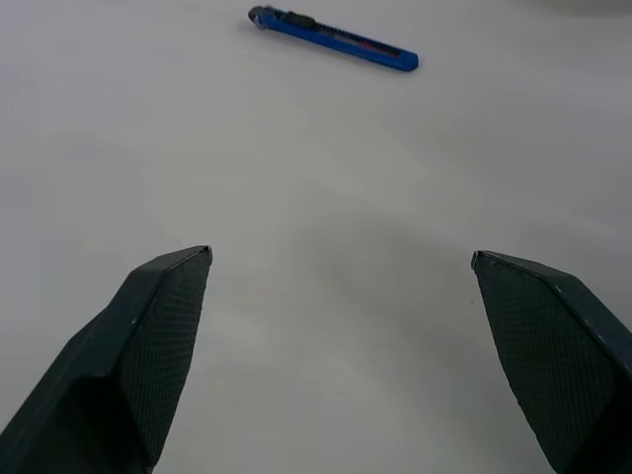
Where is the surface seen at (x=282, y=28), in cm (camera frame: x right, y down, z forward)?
(-2.4, -15.6, 28.6)

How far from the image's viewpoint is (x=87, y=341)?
0.06 meters

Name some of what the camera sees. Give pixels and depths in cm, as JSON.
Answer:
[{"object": "cutter", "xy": [331, 37], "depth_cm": 27.0}]

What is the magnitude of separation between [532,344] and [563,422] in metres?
0.01

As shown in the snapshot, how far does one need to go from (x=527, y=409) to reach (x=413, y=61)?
23.2cm

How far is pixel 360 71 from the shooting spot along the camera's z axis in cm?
27.1

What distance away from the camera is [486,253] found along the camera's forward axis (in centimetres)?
10.1

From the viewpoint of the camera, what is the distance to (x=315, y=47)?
0.957ft

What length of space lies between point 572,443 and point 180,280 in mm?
78

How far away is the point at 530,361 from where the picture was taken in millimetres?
76

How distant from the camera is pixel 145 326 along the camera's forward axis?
0.06m

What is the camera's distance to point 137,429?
6.2 centimetres

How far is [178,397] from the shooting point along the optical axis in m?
0.08

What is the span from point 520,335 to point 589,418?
0.02 metres

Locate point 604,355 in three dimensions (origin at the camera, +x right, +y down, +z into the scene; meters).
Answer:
(0.044, 0.018, 0.059)
